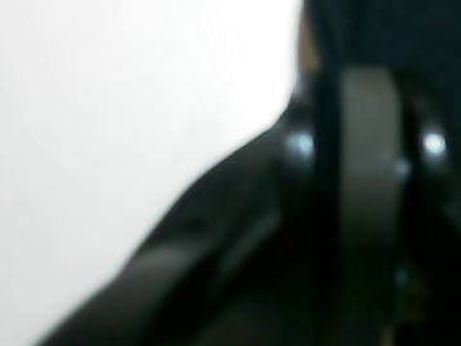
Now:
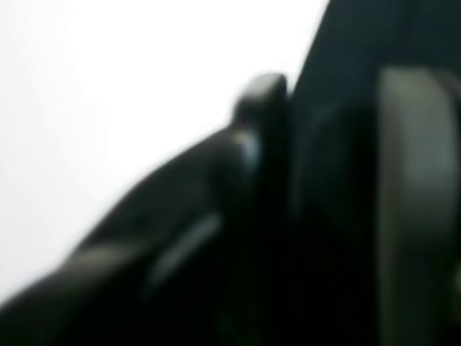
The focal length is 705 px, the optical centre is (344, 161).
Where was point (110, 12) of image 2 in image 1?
out of view
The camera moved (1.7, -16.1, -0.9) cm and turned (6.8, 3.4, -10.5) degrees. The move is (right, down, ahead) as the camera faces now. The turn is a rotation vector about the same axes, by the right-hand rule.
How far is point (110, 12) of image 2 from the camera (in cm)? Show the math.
Same point in image 1: out of view, so can't triangulate
Depth ≈ 21.4 cm
